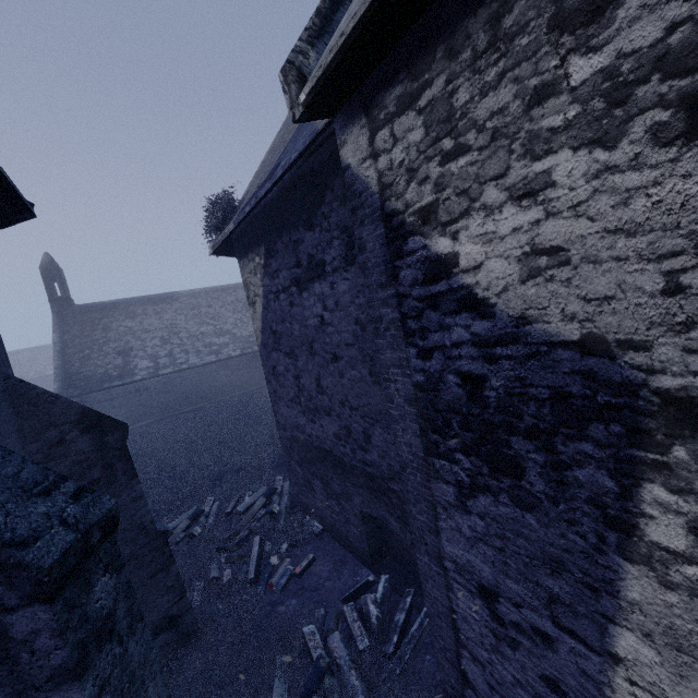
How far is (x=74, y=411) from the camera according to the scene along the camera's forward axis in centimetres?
466

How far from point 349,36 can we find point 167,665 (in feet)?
26.5

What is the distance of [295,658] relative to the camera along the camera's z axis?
195 inches

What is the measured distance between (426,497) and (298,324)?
408 centimetres

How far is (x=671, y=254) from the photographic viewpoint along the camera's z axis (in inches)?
60.8

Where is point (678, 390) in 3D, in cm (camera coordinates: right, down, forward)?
(154, 20, 163)

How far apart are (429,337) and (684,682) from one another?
2459 millimetres

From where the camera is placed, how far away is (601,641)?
2262 millimetres

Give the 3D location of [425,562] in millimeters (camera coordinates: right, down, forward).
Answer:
(827, 2292, 3752)

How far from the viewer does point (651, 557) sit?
6.23 feet

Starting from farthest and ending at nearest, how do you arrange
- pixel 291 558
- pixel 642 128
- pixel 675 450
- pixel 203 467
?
pixel 203 467 → pixel 291 558 → pixel 675 450 → pixel 642 128

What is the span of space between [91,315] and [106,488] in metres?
27.8

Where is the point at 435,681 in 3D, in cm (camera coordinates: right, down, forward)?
(107, 409, 430)

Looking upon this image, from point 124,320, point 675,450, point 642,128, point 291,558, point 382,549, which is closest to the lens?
point 642,128

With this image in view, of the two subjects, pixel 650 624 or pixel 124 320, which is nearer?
pixel 650 624

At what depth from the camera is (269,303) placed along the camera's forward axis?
7578 mm

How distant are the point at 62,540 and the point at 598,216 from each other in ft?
11.4

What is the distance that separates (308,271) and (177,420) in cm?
1860

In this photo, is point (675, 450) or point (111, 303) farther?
point (111, 303)

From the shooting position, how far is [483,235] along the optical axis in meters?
2.28

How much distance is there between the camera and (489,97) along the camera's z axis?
6.70ft

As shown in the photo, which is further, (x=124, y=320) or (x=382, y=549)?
(x=124, y=320)

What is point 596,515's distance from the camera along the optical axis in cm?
210
